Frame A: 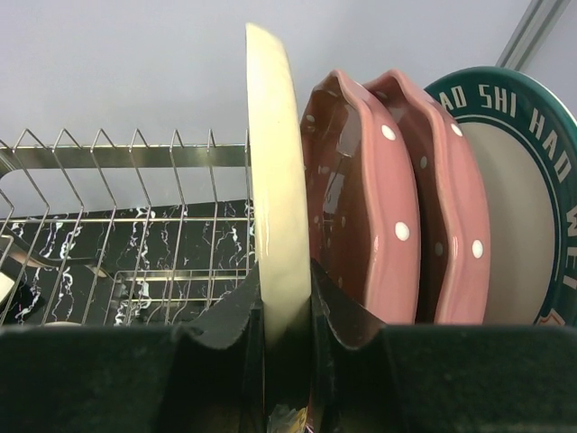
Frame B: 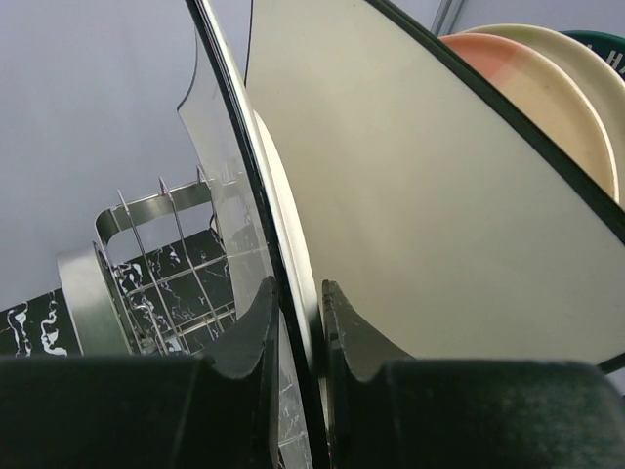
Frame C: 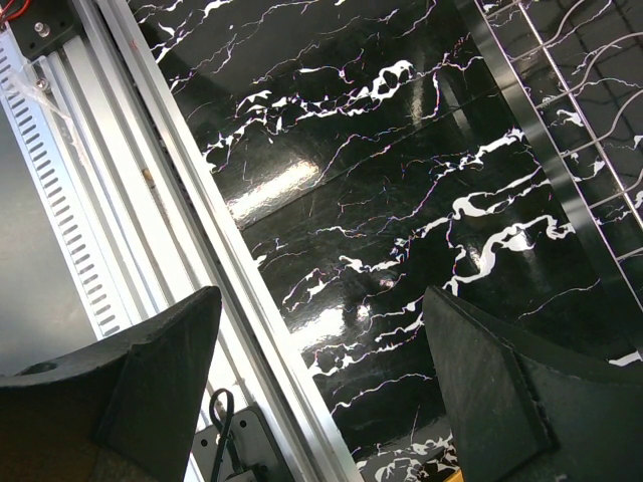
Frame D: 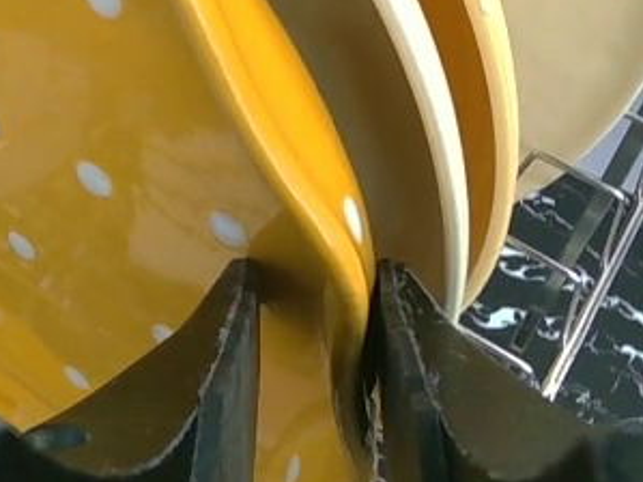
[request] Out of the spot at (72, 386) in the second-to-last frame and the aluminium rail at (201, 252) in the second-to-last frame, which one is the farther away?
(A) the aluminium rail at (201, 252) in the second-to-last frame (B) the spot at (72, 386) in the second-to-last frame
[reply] A
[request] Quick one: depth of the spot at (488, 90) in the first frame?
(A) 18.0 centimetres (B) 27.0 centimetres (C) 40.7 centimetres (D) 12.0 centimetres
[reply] A
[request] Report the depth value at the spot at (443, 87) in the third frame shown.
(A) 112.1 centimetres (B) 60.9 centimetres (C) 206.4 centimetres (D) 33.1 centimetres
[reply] D
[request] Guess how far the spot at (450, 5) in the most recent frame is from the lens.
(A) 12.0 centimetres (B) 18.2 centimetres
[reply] A
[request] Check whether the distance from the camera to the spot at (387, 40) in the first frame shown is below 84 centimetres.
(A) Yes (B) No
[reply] A
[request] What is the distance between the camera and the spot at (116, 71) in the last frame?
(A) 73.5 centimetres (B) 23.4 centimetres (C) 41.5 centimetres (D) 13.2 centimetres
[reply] D
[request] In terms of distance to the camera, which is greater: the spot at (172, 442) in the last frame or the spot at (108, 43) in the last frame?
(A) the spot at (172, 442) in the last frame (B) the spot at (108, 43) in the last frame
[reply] B
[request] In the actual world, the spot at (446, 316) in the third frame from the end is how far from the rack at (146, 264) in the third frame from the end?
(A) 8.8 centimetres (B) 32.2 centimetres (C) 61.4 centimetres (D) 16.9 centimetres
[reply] C
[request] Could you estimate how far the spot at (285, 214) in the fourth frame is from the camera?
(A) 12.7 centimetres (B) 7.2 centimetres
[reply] A
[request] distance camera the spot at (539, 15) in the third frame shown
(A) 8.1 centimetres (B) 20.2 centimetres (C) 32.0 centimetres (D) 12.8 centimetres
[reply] C
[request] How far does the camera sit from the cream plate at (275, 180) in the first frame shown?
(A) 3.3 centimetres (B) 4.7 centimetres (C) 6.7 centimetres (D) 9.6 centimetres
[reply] D
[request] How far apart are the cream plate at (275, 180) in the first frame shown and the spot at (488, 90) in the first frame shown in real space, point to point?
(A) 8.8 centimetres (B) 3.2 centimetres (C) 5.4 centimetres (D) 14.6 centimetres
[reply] D
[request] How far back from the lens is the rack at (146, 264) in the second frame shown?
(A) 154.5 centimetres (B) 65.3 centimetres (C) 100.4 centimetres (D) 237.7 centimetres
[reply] B
